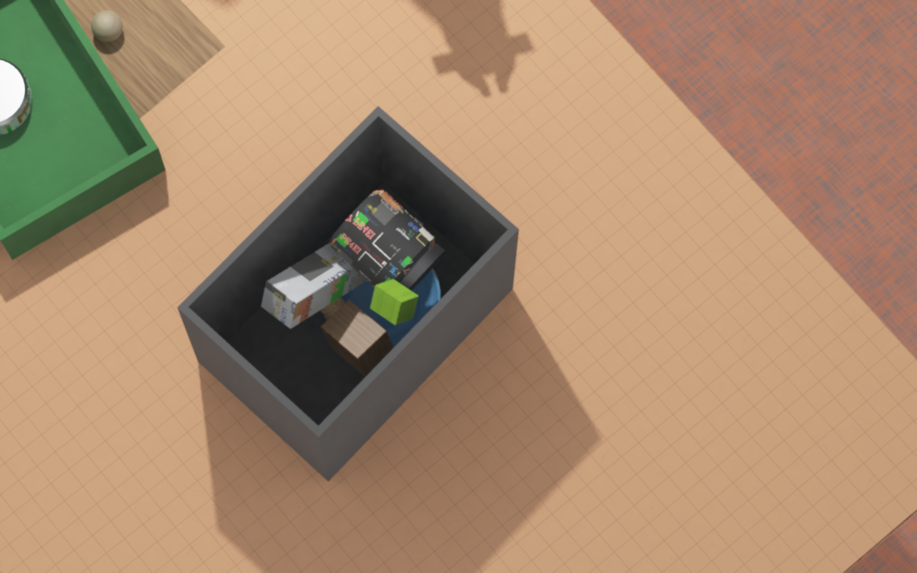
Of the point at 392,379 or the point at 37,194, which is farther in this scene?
the point at 37,194

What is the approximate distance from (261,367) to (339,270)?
7.00 inches

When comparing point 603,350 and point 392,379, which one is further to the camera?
point 603,350

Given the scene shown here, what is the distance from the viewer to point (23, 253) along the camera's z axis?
2724 millimetres

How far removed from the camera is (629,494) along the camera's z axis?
265.2 centimetres

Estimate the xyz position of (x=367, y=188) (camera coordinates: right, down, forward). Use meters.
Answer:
(-0.102, -0.110, 2.709)

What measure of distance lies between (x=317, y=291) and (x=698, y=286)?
451 mm

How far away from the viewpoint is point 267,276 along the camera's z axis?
8.662 feet

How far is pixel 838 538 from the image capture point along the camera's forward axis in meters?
2.640

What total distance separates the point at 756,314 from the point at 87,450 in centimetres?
75.8

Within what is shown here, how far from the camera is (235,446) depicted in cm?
266.4

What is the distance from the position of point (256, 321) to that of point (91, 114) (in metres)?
0.313

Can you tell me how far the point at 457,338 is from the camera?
266.2 cm

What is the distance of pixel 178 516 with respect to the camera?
2.642 metres

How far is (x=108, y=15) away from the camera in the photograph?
277.0cm

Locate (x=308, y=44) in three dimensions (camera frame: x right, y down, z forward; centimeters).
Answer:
(-17.3, -28.0, 279.9)
